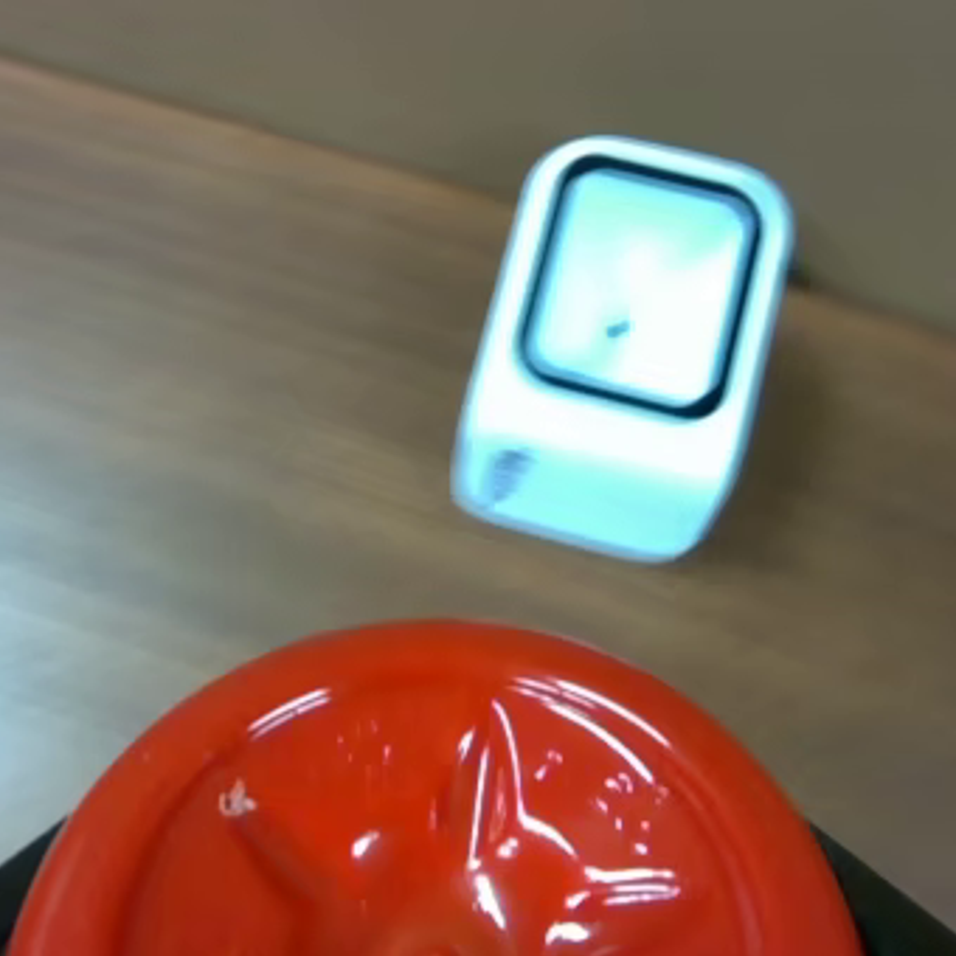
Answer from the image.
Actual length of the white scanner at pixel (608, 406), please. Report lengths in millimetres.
approximately 143 mm

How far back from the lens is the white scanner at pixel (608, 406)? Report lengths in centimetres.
approximately 29.8 cm

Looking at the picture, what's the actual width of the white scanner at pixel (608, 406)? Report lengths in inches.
approximately 3.6 in

